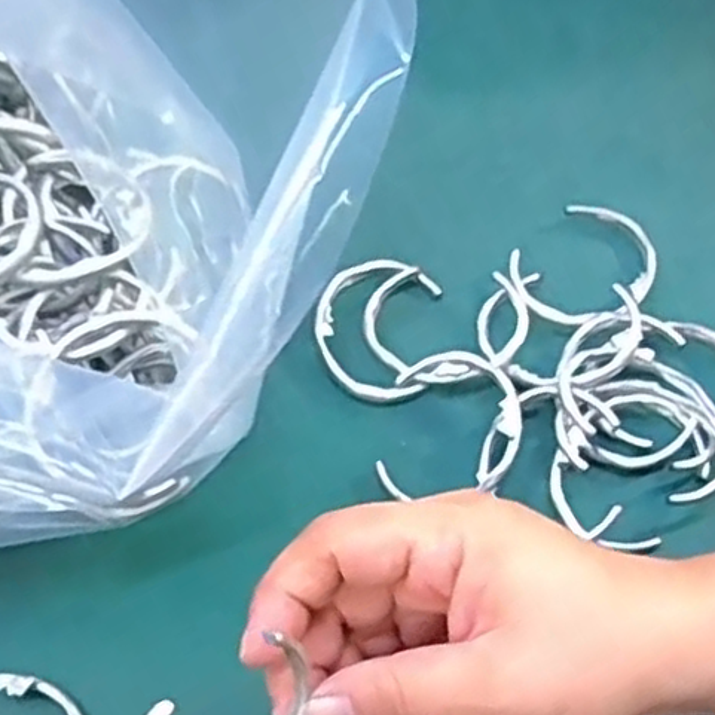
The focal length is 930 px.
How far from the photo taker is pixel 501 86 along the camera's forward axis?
1.564 ft

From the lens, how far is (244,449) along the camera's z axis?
37.6 cm

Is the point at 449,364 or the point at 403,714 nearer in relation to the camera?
the point at 403,714

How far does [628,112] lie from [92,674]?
34.8 cm

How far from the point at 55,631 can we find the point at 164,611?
3.9 centimetres

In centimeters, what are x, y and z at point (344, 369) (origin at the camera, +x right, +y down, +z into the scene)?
(-0.5, 0.6, 38.6)

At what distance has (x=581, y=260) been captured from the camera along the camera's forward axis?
0.410m

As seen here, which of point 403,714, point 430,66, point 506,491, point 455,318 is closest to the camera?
point 403,714

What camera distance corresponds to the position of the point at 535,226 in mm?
424

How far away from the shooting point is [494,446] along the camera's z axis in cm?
35.3

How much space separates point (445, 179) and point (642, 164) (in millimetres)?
92

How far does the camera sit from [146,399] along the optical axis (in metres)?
0.314

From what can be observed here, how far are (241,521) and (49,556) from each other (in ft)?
0.238

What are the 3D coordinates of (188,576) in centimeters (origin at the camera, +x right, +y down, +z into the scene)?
(-6.5, 8.4, 35.4)

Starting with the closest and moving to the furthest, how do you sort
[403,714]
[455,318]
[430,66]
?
[403,714], [455,318], [430,66]

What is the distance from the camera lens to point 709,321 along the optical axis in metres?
0.390

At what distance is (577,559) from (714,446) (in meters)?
0.140

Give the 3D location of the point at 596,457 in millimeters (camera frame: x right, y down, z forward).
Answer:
(94, 39, 355)

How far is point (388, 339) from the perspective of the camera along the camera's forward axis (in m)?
0.396

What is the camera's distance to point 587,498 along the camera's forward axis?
0.348 m

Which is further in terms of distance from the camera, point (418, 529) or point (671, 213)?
point (671, 213)

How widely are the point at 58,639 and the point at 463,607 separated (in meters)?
0.176

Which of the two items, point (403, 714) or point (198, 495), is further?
point (198, 495)
